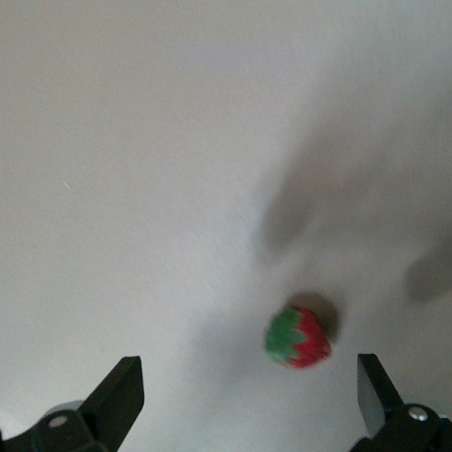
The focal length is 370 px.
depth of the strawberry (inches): 7
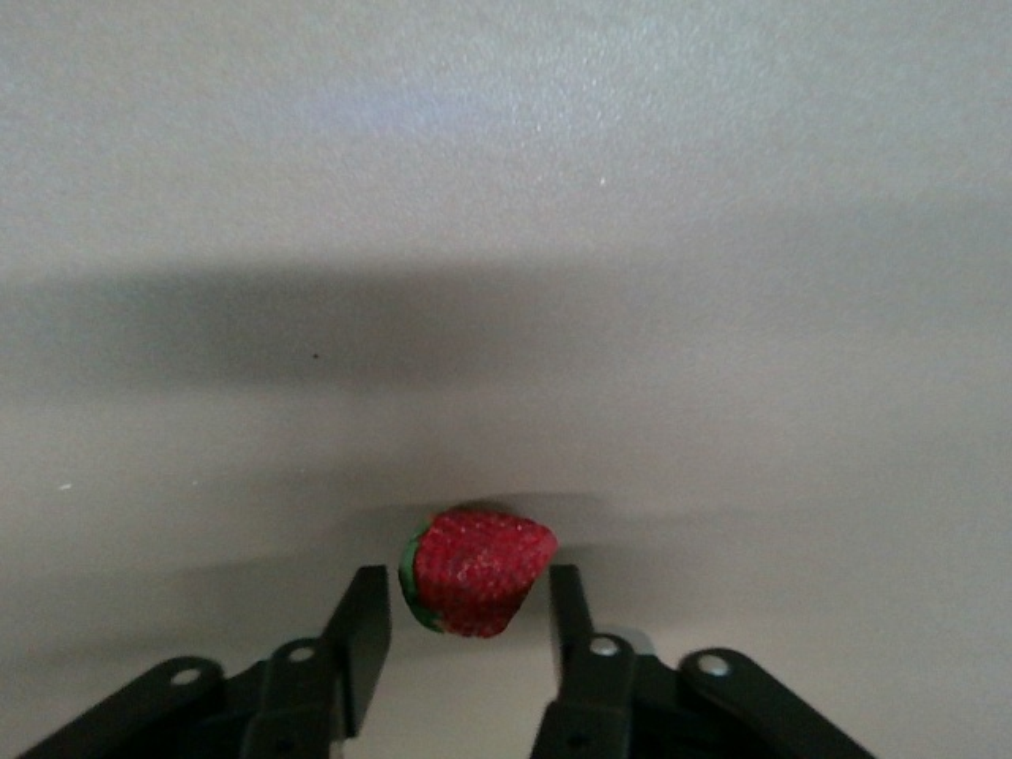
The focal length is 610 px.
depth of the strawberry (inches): 5
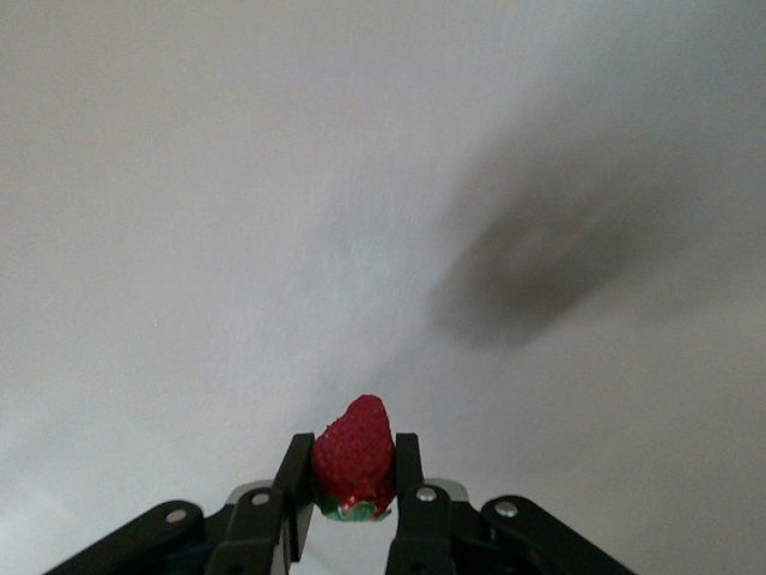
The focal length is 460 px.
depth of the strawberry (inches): 6
